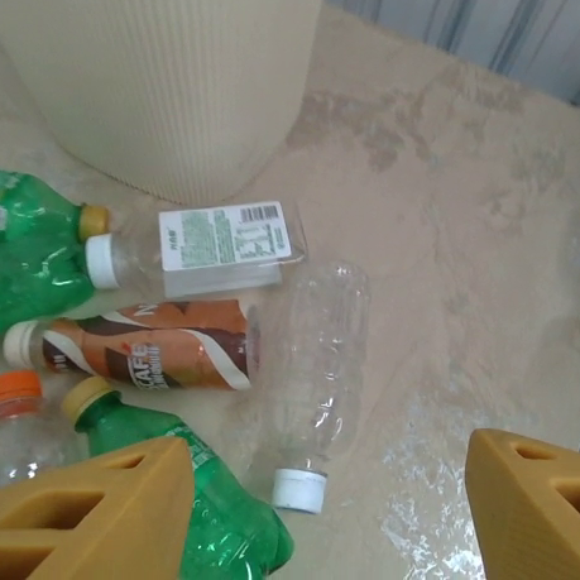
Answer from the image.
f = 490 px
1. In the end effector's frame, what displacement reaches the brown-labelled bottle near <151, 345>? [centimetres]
left 10.7, down 10.1 and forward 18.3
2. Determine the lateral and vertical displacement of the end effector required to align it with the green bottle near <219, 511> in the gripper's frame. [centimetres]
left 5.8 and down 16.4
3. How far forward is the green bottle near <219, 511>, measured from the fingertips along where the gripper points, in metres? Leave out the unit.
0.115
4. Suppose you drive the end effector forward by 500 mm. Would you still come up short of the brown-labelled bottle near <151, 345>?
No
